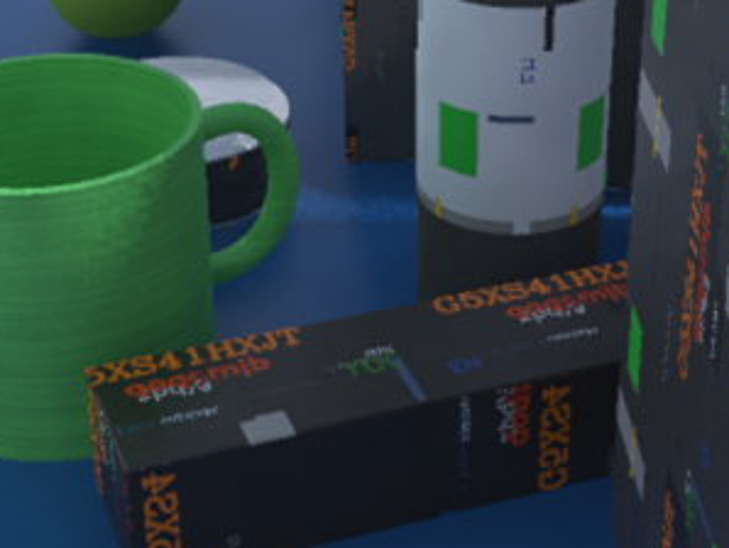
(1) Give an estimate of the distance between the box seen at x=358, y=424 and the mug seen at x=59, y=253. Measure in m.
Solution: 0.094
(2) Looking at this photo, what's the depth of the point at x=302, y=307? Measure in m.
Solution: 0.591
(3) Can you measure the point at x=302, y=307 to the point at x=495, y=187? Measure in m.
Solution: 0.086
(4) Tell me the distance from the camera to the point at x=669, y=157. Measure in m.
Solution: 0.393
(5) What's the camera depth reading for the mug seen at x=59, y=253? Measure in m.
Solution: 0.486
(6) Determine whether the box seen at x=358, y=424 or the point at x=551, y=270 is closer to the camera.
Solution: box seen at x=358, y=424
(7) What's the camera depth reading for the point at x=495, y=187? Measure in m.
Solution: 0.542
